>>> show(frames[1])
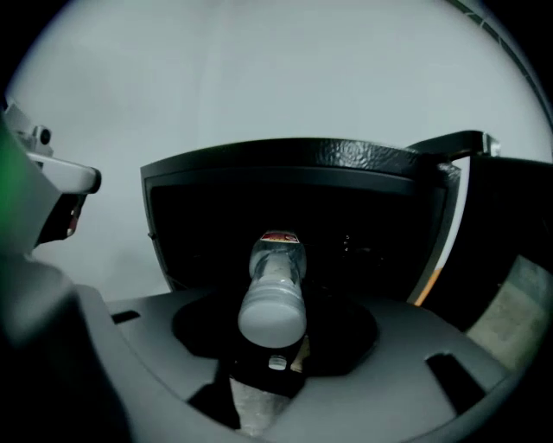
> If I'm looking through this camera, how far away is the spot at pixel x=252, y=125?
That's 41.0 centimeters.
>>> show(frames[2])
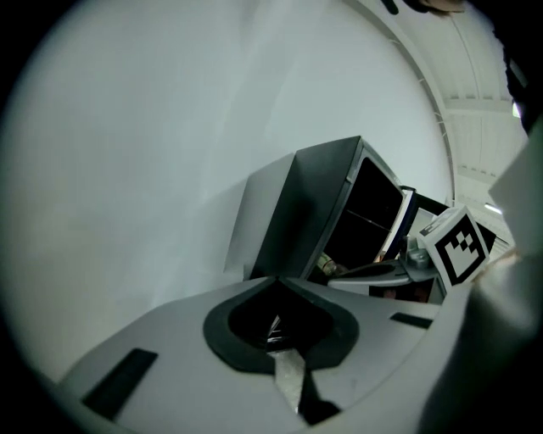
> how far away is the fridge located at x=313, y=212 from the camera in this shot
The depth is 34.6 centimeters.
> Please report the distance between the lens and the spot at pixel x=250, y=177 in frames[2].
Estimated at 55.1 centimeters.
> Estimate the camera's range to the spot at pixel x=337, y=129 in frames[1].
The spot at pixel x=337, y=129 in frames[1] sits about 34.1 centimeters away.
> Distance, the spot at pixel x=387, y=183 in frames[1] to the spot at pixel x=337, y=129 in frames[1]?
The distance is about 38.7 centimeters.
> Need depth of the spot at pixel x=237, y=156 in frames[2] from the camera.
Approximately 44.1 centimeters.
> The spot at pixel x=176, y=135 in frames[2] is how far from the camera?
33.0 centimeters.
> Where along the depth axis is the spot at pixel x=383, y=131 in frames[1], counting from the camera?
29.7 centimeters or so.
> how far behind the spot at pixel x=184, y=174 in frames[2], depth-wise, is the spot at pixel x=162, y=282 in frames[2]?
Around 8.8 centimeters deeper.
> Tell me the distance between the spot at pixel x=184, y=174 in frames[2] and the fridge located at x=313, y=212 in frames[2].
45.2 centimeters
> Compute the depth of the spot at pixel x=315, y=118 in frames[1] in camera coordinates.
About 35.0 centimeters.
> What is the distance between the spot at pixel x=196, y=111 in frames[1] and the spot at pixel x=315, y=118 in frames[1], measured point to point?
46.1 centimeters or so.
